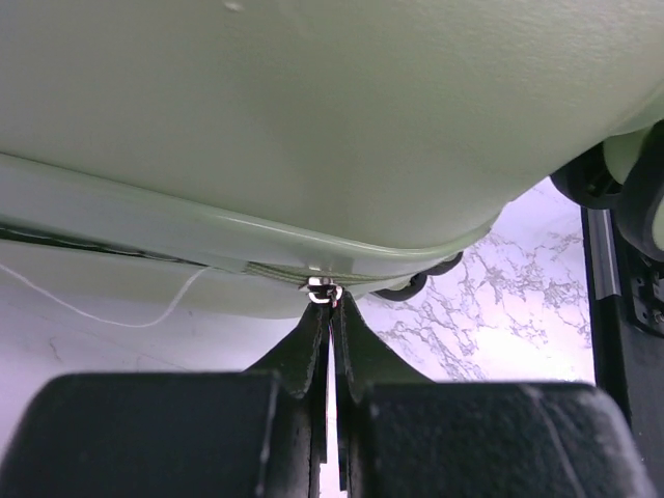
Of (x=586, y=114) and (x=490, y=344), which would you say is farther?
(x=490, y=344)

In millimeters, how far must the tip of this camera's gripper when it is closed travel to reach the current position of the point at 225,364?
98

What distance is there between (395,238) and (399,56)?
5.8 centimetres

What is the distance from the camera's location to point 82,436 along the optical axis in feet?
0.102

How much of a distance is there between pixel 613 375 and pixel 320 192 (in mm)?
383

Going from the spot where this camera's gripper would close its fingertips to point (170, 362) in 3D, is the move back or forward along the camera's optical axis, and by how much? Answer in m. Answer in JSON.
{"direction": "forward", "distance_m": 0.055}

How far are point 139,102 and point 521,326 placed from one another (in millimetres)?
326

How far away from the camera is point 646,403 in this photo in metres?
0.358

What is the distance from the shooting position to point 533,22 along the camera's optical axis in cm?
6.7

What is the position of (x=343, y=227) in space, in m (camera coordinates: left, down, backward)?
(-0.002, -0.006, -0.113)

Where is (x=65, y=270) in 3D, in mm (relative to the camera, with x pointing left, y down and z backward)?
(99, 7, -147)

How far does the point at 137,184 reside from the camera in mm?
97

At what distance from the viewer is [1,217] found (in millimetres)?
111

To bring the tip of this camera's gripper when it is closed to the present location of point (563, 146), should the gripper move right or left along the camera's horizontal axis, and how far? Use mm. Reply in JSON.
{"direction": "right", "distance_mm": 53}

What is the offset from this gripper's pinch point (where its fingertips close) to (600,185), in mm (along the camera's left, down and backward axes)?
(-103, -44, -6)

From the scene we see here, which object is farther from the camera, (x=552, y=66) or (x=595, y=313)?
(x=595, y=313)

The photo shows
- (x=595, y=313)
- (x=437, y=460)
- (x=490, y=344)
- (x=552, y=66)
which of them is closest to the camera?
(x=437, y=460)

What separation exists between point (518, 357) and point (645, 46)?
280 millimetres

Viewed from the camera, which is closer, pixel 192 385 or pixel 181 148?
pixel 192 385

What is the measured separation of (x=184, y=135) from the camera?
8.4cm

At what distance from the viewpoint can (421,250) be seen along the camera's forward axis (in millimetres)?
126

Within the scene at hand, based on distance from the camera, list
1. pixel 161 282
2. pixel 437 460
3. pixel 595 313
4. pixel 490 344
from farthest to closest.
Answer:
pixel 595 313, pixel 490 344, pixel 161 282, pixel 437 460

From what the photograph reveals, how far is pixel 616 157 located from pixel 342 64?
4.42 inches

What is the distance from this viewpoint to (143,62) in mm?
70

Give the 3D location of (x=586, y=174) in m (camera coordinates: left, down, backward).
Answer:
(-0.096, -0.029, -0.155)

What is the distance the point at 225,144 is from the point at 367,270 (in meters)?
0.062

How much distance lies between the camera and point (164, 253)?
0.125m
